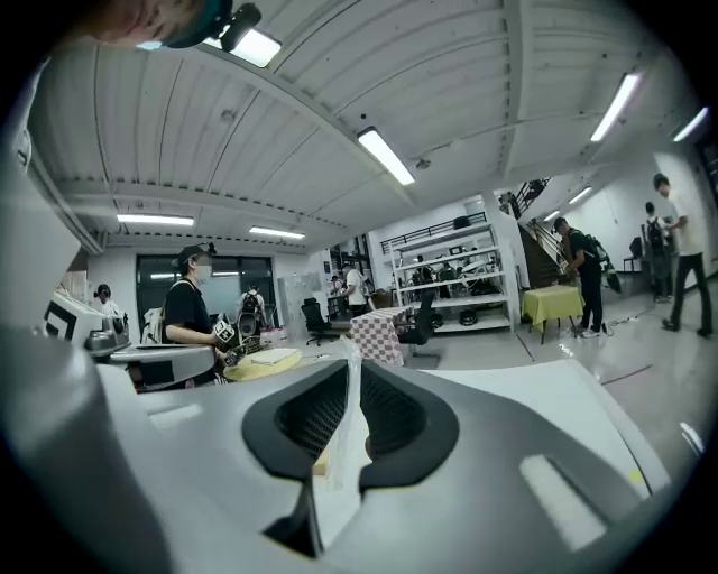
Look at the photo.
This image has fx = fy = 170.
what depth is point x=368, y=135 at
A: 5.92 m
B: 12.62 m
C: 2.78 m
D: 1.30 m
D
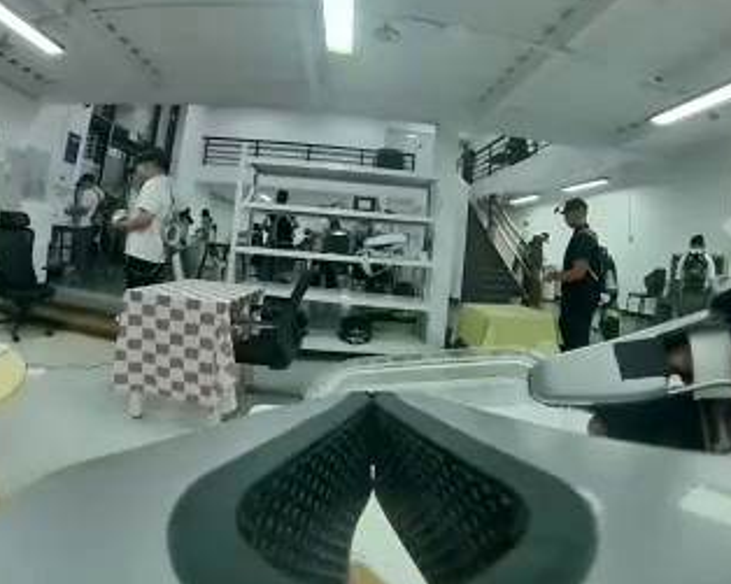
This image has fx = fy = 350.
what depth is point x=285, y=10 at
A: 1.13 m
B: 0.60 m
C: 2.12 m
C
